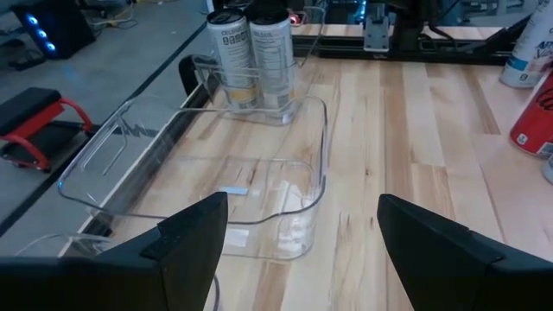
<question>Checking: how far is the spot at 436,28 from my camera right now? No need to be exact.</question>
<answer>63 centimetres</answer>
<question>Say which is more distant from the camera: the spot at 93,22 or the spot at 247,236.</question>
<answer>the spot at 93,22</answer>
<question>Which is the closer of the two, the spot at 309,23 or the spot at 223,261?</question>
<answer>the spot at 223,261</answer>
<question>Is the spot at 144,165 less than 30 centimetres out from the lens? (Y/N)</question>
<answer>N</answer>
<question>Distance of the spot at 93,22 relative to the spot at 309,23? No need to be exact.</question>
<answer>377 centimetres</answer>
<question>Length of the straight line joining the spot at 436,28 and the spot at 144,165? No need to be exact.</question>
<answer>67 centimetres</answer>
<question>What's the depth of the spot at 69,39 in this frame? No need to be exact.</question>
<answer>284 centimetres</answer>
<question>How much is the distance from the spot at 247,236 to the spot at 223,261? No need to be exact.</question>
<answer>4 centimetres</answer>
